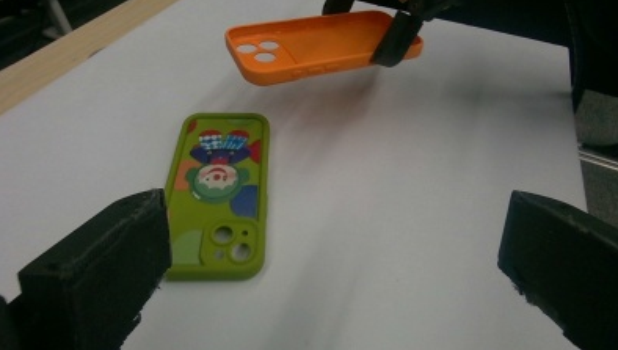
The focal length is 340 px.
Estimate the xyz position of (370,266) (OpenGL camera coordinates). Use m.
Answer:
(0.043, -0.063, -0.235)

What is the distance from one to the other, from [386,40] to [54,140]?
0.933 ft

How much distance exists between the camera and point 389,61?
258mm

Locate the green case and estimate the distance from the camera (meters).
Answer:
[218, 195], 0.249 meters

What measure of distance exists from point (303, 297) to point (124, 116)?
0.758 feet

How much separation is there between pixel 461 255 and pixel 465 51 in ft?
0.954

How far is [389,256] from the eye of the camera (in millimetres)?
241

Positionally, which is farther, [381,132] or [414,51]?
[381,132]

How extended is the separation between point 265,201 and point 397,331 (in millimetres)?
123

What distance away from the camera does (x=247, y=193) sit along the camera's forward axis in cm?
25.1

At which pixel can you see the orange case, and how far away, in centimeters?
(322, 43), 28.6 centimeters

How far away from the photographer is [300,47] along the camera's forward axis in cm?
27.8

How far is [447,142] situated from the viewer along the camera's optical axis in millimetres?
320

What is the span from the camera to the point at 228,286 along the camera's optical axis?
0.715 feet

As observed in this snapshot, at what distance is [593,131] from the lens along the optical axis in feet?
3.980

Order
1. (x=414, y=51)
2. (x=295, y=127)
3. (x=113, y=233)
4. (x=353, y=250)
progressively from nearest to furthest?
(x=113, y=233) → (x=353, y=250) → (x=414, y=51) → (x=295, y=127)

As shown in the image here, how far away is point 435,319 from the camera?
0.705ft

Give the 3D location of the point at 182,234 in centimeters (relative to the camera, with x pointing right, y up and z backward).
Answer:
(-8.5, -4.0, -22.6)

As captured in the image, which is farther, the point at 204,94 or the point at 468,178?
the point at 204,94
